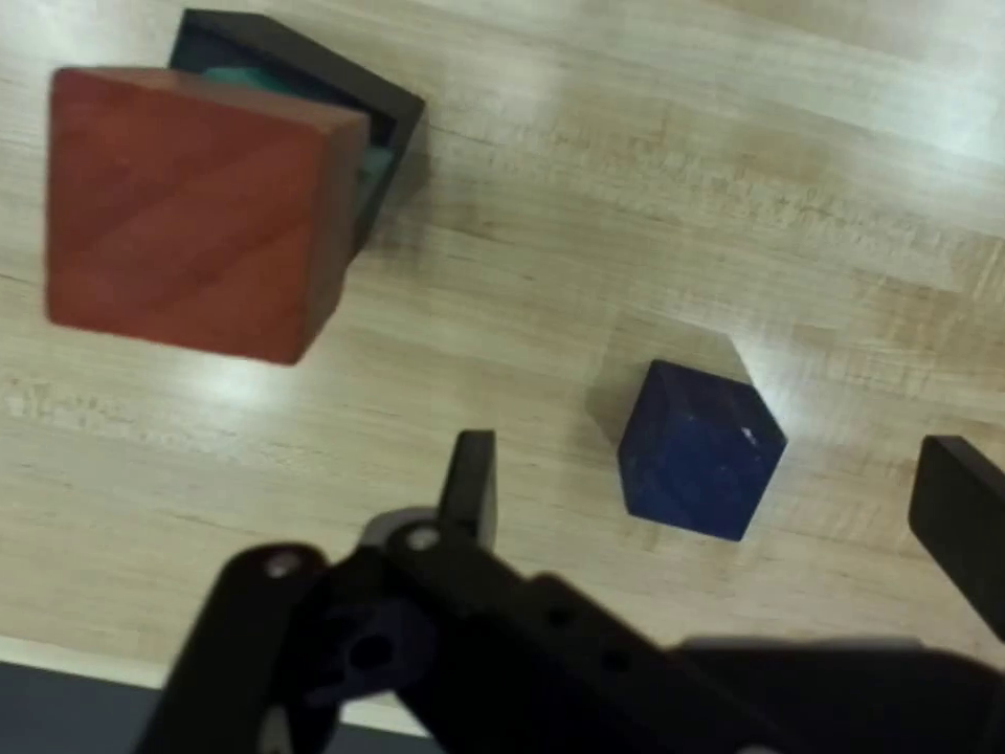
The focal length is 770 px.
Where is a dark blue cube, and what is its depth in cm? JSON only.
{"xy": [697, 457], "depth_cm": 29.7}
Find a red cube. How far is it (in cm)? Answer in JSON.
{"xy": [182, 220], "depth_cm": 14.9}
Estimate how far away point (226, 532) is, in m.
0.371
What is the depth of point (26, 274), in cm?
32.0
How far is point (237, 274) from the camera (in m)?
0.153
